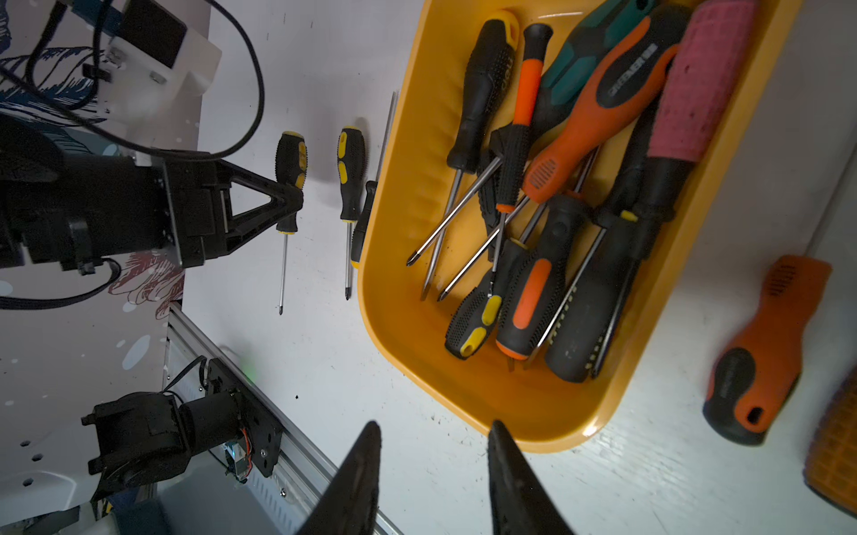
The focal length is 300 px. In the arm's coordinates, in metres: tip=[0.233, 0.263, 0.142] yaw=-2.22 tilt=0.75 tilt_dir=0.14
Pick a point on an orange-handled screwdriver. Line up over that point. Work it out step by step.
Orange-handled screwdriver: at (629, 76)
Spot straight below the gripper: (526, 360)
Error right in the picture ≈ 0.055 m
Error up in the picture ≈ 0.137 m
Picture right, in the arm's axes = (cos(yaw), sin(yaw)) = (cos(-2.22), sin(-2.22)) = (-0.605, -0.797)
Picture up, in the arm's axes = (-sin(yaw), cos(yaw)) = (0.797, -0.605)
Move = error right × picture right + error up × picture up = 0.055 × (-0.605, -0.797) + 0.137 × (0.797, -0.605) = (0.076, -0.127) m
Goal = tip + move = (0.233, 0.263) + (0.076, -0.127) = (0.309, 0.136) m
Distance to move = √(0.076² + (-0.127)²) = 0.148 m
Lined up before moving (within 0.02 m)? 0.148 ≥ 0.02, so no
